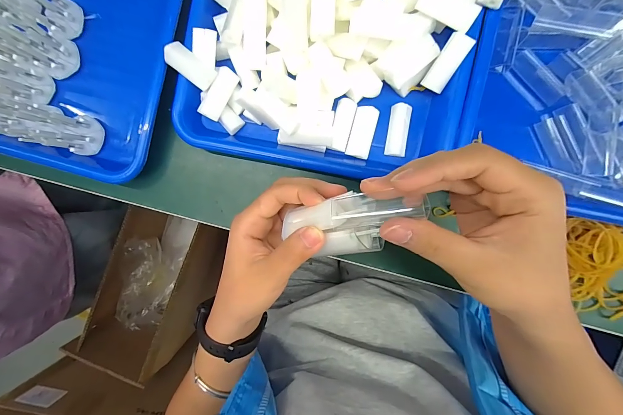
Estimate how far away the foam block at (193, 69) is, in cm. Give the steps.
Opposite edges: (164, 46), (212, 82)
Real span: about 5.4 cm
Span in pixels = sqrt((212 - 164)^2 + (82 - 46)^2) = 60 px
Focal length: about 300 px
Depth = focal length * real span / span in pixels = 300 * 5.4 / 60 = 27.0 cm
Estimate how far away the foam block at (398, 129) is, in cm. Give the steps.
Opposite edges: (402, 102), (394, 156)
Real span: about 5.0 cm
Span in pixels = sqrt((402 - 394)^2 + (156 - 102)^2) = 55 px
Depth = focal length * real span / span in pixels = 300 * 5.0 / 55 = 27.3 cm
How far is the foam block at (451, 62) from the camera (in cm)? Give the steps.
Opposite edges: (466, 34), (429, 90)
Real span: about 5.6 cm
Span in pixels = sqrt((466 - 429)^2 + (90 - 34)^2) = 67 px
Depth = focal length * real span / span in pixels = 300 * 5.6 / 67 = 25.1 cm
